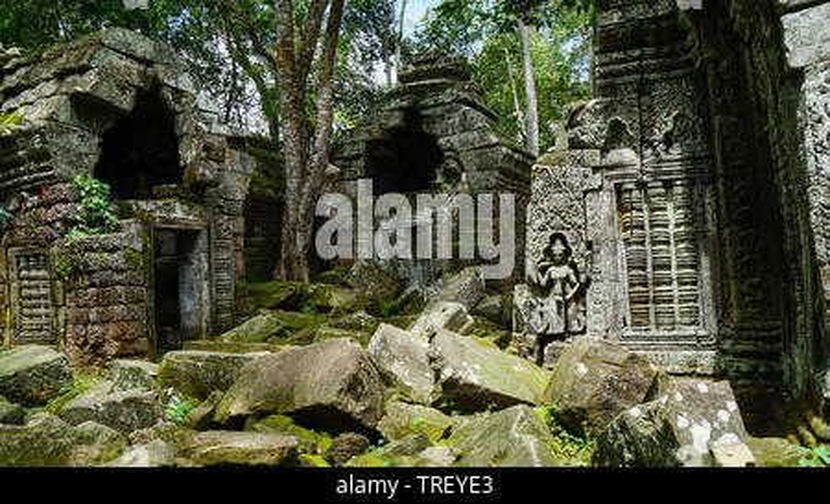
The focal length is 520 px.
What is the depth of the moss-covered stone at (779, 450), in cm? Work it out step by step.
Edge pixels: (751, 452), (810, 452)
Physical span ≈ 31.8 cm
Apparent span = 810 - 751 = 59 px
Depth = focal length · physical span / apparent span = 520 · 31.8 / 59 = 280.3 cm
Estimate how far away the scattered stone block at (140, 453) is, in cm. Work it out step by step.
Edge pixels: (106, 463), (174, 462)
Physical span ≈ 37.6 cm
Apparent span = √((174 - 106)² + (463 - 462)²) = 68 px
Depth = focal length · physical span / apparent span = 520 · 37.6 / 68 = 287.5 cm
